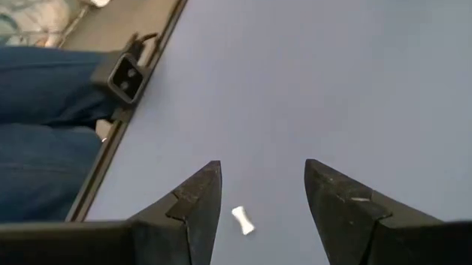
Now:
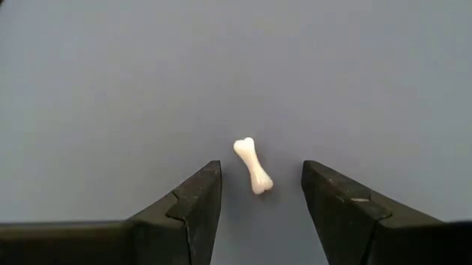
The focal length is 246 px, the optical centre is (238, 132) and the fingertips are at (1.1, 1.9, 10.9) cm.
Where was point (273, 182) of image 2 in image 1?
[254, 227]
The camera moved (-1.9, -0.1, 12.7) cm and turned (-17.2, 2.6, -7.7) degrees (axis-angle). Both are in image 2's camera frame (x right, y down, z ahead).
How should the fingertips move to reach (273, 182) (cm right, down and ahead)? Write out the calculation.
Match in image 1: (254, 227)
Lens distortion: small
Corrected for the turn = (254, 227) rotated by (17.2, -2.6, 7.7) degrees = (235, 149)
Parallax in x = 235 - 273 = -38 px
Pixels from centre = 235 - 238 = -3 px
Depth = (focal length · move right - pixels from centre · move ahead) / parallax = (246 · (-1.9) - (-3) · 12.7) / (-38) = (-467.4 - (-38.1)) / (-38) = -429.3 / (-38) = 11.3 cm
Right of the camera = (x - centre x) · depth / focal length = (273 - 238) · 11.3 / 246 = 1.6 cm
Down from the camera = (y - centre y) · depth / focal length = (182 - 132) · 11.3 / 246 = 2.3 cm
Offset = (right, down, depth) - fingertips = (1.6, 2.3, 11.3) - (1.1, 1.9, 10.9) = (0.5, 0.4, 0.4) cm
Would the fingertips close on that exact spot? yes
